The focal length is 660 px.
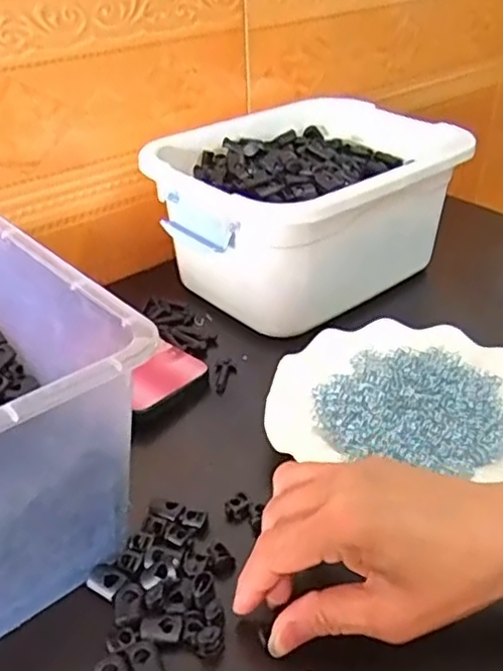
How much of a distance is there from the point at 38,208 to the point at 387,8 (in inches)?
16.05

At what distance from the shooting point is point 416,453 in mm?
396

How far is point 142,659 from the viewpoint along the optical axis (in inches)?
12.07

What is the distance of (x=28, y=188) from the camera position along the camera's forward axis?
52.8 cm

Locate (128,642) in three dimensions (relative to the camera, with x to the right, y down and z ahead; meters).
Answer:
(-0.060, 0.149, 0.315)

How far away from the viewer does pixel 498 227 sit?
67.5 centimetres

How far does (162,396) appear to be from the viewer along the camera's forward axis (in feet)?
1.495

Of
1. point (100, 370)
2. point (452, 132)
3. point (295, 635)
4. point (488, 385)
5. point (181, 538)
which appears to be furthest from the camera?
point (452, 132)

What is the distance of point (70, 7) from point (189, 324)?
0.247 meters

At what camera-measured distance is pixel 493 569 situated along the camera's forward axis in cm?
27.4

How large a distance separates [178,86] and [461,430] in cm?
37.7

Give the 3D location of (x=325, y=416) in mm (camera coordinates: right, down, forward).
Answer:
(48, 53, 430)

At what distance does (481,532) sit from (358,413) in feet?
0.509

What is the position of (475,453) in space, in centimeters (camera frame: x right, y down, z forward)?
(13.9, 7.3, 39.9)

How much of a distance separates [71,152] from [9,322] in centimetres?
18.7

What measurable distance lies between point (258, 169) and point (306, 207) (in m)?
0.111

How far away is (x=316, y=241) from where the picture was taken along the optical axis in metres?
0.477

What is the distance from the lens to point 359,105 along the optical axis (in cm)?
62.9

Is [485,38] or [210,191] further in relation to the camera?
[485,38]

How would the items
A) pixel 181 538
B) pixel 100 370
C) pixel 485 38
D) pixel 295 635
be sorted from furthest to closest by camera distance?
pixel 485 38
pixel 181 538
pixel 295 635
pixel 100 370

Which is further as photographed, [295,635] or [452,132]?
[452,132]

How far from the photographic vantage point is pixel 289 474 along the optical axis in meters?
0.334

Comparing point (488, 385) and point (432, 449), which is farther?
point (488, 385)
